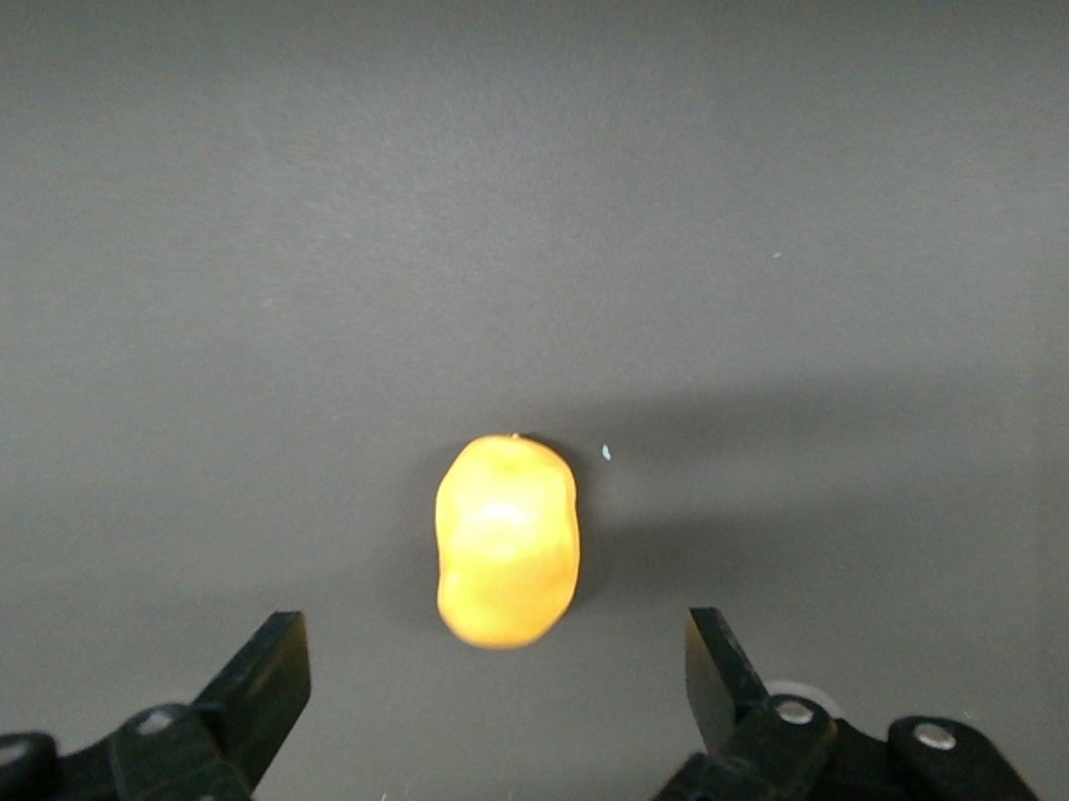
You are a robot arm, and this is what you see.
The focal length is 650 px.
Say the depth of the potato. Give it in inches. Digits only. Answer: 10.3
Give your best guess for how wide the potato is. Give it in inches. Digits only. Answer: 2.4
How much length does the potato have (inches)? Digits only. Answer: 3.6
